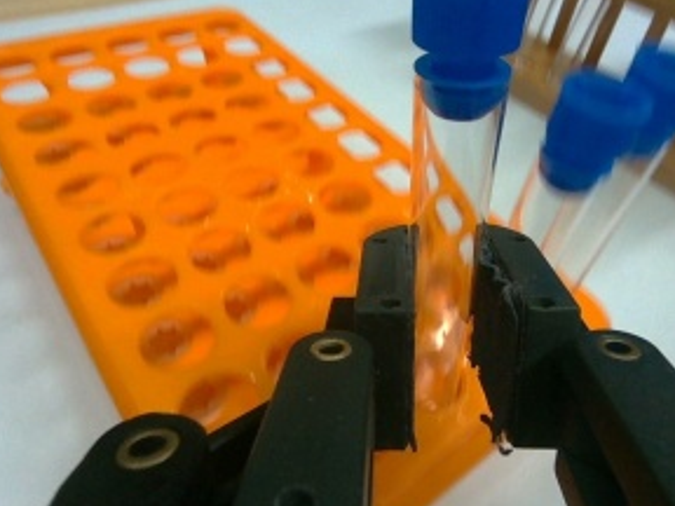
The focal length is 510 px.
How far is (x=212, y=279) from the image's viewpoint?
14.8 centimetres

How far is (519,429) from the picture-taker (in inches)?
3.00

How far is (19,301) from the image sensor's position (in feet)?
0.653

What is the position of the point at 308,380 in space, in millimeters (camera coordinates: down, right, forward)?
(16, -4, 66)

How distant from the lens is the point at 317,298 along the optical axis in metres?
0.144

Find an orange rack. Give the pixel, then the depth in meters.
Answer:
(123,207), 0.166 meters

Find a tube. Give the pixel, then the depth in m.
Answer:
[458, 148], 0.067 m

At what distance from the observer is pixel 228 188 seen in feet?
0.576

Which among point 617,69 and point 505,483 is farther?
point 617,69

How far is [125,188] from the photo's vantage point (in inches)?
6.75

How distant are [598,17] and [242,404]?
0.311m

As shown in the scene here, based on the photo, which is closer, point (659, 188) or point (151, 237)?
point (151, 237)

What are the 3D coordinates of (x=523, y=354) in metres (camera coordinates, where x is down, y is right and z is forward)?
(0.015, 0.027, 0.072)

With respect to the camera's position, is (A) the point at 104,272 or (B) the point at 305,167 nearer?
(A) the point at 104,272

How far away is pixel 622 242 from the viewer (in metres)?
0.235

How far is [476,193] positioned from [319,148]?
0.125 metres

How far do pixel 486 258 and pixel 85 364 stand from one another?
0.150m

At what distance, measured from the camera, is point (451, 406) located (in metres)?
0.106

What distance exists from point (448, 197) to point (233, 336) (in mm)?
80
